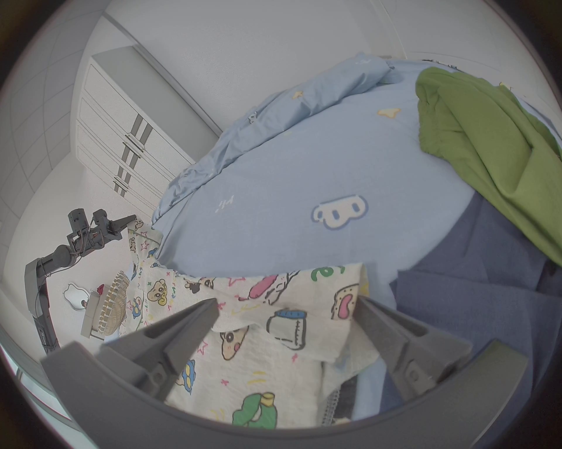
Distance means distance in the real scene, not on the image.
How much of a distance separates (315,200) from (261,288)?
104mm

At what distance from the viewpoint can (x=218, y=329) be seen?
12.2 cm

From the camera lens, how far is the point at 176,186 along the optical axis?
0.691 metres

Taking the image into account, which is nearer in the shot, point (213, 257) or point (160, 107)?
point (213, 257)

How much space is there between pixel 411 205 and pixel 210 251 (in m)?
0.253

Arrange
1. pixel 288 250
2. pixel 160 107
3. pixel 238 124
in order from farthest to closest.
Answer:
pixel 160 107, pixel 238 124, pixel 288 250

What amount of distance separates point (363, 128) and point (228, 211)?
258 millimetres

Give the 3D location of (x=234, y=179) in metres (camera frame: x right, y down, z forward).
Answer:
(-0.110, -0.107, 0.345)

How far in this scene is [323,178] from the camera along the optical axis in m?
0.172

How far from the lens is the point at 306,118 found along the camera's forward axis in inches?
13.73

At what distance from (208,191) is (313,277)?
42.0 centimetres

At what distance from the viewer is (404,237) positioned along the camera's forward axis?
9.1cm

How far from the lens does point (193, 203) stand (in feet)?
1.507

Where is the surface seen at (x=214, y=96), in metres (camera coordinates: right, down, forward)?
(-0.611, -1.179, 1.063)

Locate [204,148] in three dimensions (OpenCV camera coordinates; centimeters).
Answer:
(-69.5, -69.3, 120.7)

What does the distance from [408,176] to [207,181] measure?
575mm

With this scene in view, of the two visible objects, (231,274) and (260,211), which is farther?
(260,211)

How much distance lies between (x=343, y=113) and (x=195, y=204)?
464 millimetres

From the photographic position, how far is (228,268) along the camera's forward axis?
0.172 meters

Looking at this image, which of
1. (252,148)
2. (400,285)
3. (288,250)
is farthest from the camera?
(252,148)

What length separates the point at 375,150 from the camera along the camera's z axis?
14.8cm

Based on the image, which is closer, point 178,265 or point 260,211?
point 260,211

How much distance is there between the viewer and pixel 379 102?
0.659 ft
